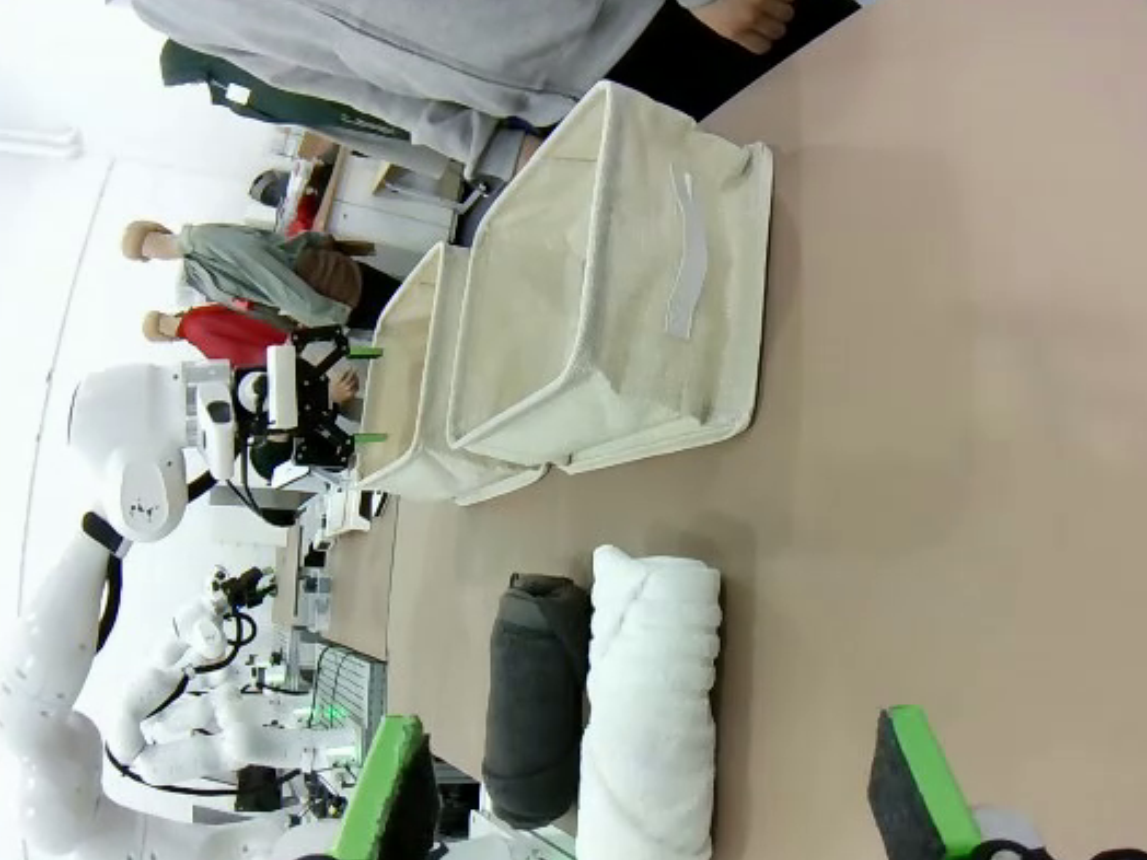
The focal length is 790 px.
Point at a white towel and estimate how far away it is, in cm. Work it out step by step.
Pixel: (649, 740)
Endpoints: (592, 718), (712, 724)
Span in the image = √((712 − 592)² + (724 − 718)²) = 120 px
Physical span ≈ 7.4 cm
Depth = focal length × physical span / span in the image = 790 × 7.4 / 120 = 48.7 cm
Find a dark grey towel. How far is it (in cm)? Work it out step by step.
Pixel: (541, 631)
Endpoints: (525, 828), (545, 577)
Span in the image = √((545 − 525)² + (828 − 577)²) = 252 px
Physical span ≈ 21.0 cm
Depth = focal length × physical span / span in the image = 790 × 21.0 / 252 = 65.8 cm
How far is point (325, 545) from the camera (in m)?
3.342
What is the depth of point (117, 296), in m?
4.040
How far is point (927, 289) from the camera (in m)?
0.397
